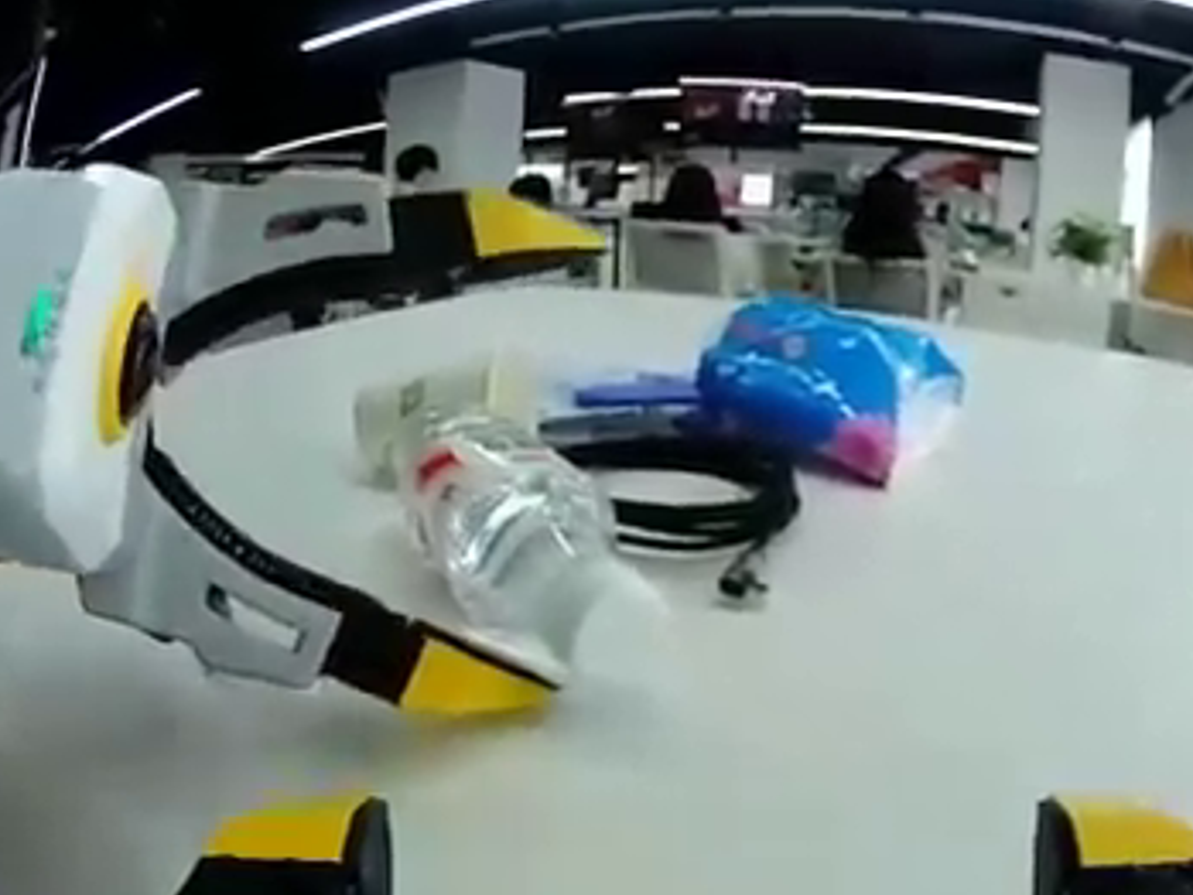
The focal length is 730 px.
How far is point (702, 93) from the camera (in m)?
3.65
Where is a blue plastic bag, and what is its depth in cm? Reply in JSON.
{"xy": [849, 391], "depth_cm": 39.9}
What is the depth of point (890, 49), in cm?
516.1
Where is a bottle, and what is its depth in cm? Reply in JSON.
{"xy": [514, 527], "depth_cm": 22.2}
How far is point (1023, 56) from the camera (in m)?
4.93
